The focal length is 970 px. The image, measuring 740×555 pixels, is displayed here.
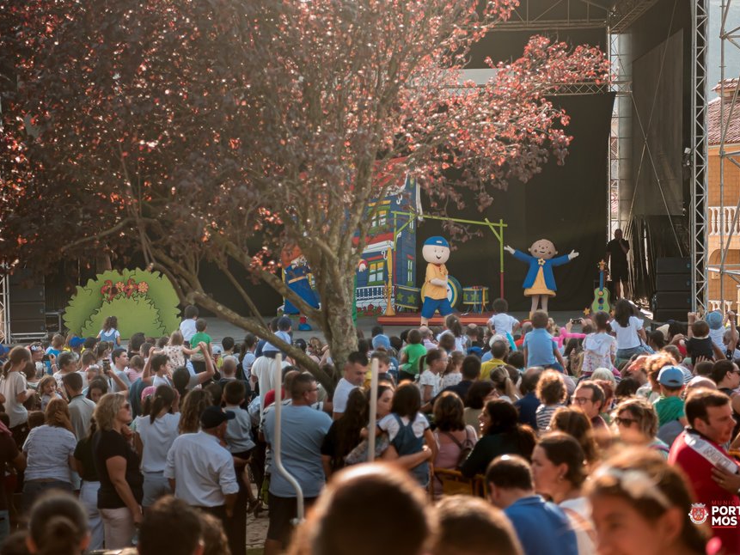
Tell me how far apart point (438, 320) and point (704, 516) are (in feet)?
46.2

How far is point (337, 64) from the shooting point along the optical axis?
23.6 ft

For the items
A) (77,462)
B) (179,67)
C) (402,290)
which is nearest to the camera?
(77,462)

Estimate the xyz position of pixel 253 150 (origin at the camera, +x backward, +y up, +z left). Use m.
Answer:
(-6.73, 0.88, 0.81)

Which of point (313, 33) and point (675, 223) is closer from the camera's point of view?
point (313, 33)

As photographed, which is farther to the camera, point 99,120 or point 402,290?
point 402,290

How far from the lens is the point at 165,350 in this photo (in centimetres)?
891

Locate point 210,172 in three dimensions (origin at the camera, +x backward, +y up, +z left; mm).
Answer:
(-6384, 692, 1050)

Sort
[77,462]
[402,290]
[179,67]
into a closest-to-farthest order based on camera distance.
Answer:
[77,462] < [179,67] < [402,290]

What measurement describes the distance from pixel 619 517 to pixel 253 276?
571 cm

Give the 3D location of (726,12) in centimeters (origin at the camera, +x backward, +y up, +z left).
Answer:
(-1440, 393, -529)

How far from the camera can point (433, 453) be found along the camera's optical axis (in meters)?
5.52

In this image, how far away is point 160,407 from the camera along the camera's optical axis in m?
6.01

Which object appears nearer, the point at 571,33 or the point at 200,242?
the point at 200,242

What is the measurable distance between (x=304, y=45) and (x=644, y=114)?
531 inches

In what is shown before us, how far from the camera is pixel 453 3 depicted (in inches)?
319

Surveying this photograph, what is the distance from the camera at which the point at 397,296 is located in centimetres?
1966

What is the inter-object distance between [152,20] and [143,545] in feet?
14.0

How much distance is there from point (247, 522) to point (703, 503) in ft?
14.6

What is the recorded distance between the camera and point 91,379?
741 cm

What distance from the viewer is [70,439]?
5846mm

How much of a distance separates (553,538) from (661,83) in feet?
51.0

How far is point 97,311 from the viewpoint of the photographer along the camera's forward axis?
1562 centimetres
